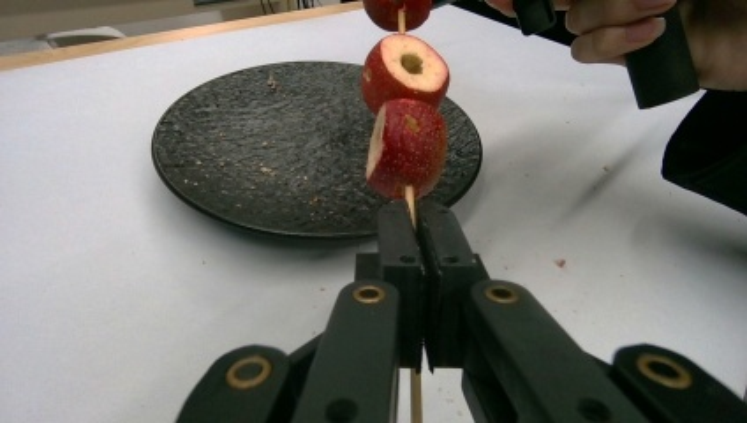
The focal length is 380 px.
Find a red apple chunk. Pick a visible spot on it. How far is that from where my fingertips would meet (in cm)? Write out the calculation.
Where the fingertips would meet: pixel (406, 237), depth ≈ 11.4 cm
Red apple chunk: pixel (406, 69), depth ≈ 13.3 cm
Forward = object depth - fingertip depth = 13.3 - 11.4 = 1.9 cm
Right of the fingertips ≈ 0.2 cm
Down from the fingertips ≈ -5.7 cm
Straight-line distance = sqrt(forward^2 + right^2 + down^2) = sqrt(1.9^2 + 0.2^2 + (-5.7)^2) = 6.0 cm
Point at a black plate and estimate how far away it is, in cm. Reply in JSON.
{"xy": [259, 136], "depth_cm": 26.1}
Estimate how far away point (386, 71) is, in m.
0.126
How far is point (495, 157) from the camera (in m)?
0.288
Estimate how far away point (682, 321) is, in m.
0.190
